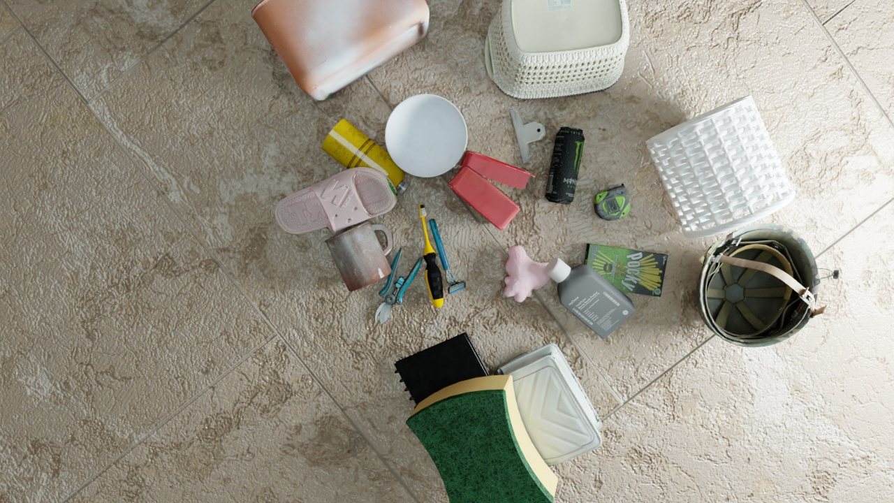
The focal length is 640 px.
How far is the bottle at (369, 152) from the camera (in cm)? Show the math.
Edges: (329, 131), (405, 188)
Real size ~ 17.2 cm
Size in the image = sqrt((405 - 329)**2 + (188 - 131)**2) = 95 px
Depth = focal length * real size / size in the image = 640 * 17.2 / 95 = 115.9 cm
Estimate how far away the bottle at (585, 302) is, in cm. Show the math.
Edges: (550, 262), (623, 323)
Real size ~ 17.5 cm
Size in the image = sqrt((623 - 550)**2 + (323 - 262)**2) = 95 px
Depth = focal length * real size / size in the image = 640 * 17.5 / 95 = 117.9 cm
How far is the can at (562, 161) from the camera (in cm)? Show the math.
Edges: (571, 127), (558, 203)
Real size ~ 14.1 cm
Size in the image = sqrt((571 - 558)**2 + (203 - 127)**2) = 77 px
Depth = focal length * real size / size in the image = 640 * 14.1 / 77 = 117.2 cm
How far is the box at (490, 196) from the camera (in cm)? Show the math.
Edges: (453, 176), (519, 211)
Real size ~ 13.0 cm
Size in the image = sqrt((519 - 453)**2 + (211 - 176)**2) = 75 px
Depth = focal length * real size / size in the image = 640 * 13.0 / 75 = 110.9 cm
